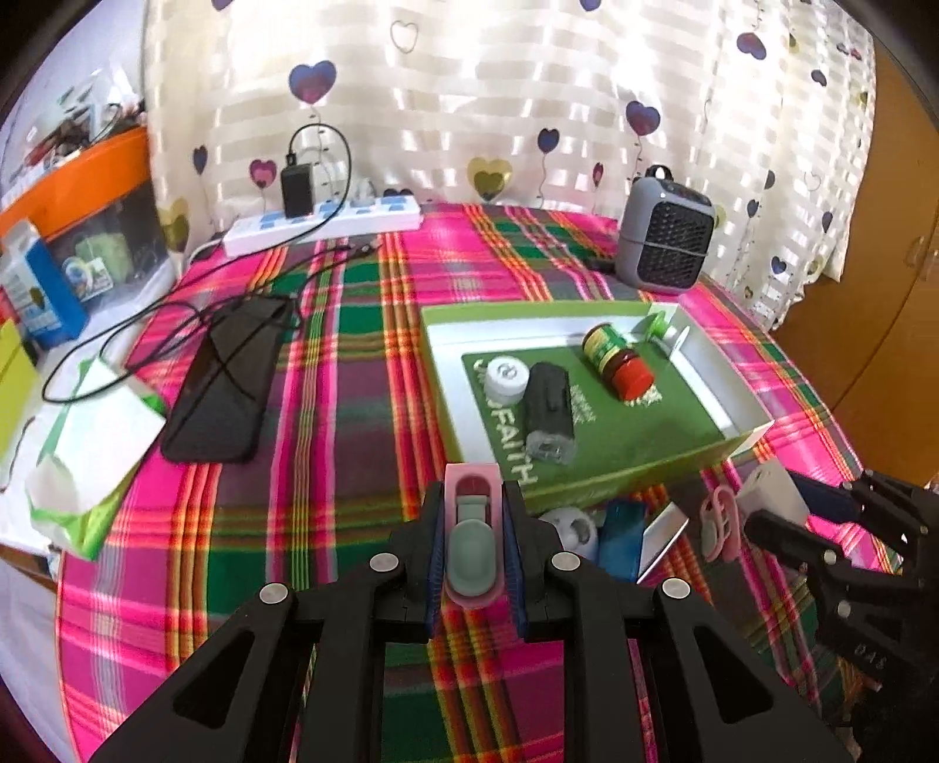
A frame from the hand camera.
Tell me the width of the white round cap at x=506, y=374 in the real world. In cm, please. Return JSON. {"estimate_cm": 2.6}
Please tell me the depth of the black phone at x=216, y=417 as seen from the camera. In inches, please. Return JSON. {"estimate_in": 7.6}
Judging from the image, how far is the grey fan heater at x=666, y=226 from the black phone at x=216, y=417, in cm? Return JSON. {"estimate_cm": 42.8}
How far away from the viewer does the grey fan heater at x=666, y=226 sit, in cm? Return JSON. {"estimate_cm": 30.3}
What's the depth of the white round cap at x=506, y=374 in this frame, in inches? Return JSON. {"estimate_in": 8.8}
